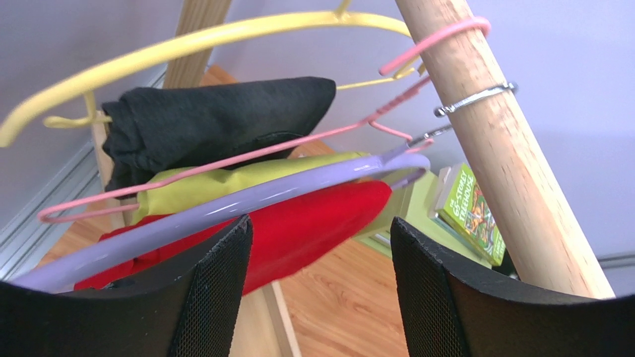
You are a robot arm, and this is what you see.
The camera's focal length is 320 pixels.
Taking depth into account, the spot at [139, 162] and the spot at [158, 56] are 0.122 m apart.
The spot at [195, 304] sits 0.084 m from the camera.
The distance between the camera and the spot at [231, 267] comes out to 0.116 m.
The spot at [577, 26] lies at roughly 0.487 m from the camera.
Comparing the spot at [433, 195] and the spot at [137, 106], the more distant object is the spot at [433, 195].
